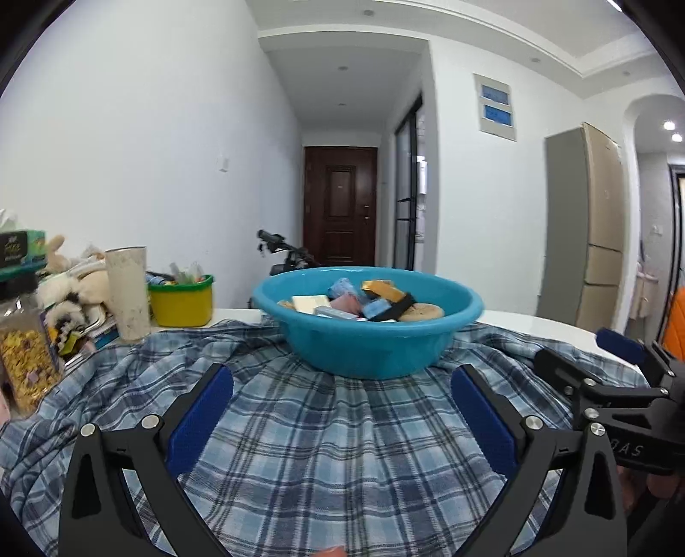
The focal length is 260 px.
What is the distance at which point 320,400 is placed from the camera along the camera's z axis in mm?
277

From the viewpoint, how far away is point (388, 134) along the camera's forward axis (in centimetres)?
315.0

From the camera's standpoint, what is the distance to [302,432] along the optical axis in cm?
22.7

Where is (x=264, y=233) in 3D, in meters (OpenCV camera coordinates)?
(-0.294, -0.212, 0.949)

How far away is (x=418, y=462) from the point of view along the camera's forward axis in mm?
186

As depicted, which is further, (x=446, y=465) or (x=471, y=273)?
(x=471, y=273)

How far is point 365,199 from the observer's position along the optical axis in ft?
13.218

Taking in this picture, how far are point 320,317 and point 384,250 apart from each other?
359.0 cm

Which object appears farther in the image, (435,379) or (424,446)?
(435,379)

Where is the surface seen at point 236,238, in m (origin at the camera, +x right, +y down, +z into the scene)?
(-0.652, -0.312, 1.514)

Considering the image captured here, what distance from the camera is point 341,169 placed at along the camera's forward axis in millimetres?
3913

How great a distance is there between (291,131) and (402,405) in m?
3.362

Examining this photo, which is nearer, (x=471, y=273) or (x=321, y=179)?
(x=471, y=273)

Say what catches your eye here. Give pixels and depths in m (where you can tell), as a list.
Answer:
- jar (26, 364)
- round tan cookie (422, 312): 0.400 m
- blue plaid cloth (326, 450): 0.199 m
- tissue box (22, 248)
- beige tumbler (127, 293): 0.328 m
- teal plastic basin (364, 342)

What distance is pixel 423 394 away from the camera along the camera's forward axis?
0.286m

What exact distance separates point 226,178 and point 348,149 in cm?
311.8

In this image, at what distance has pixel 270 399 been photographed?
258 mm

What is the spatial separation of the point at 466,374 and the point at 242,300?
171.9 centimetres
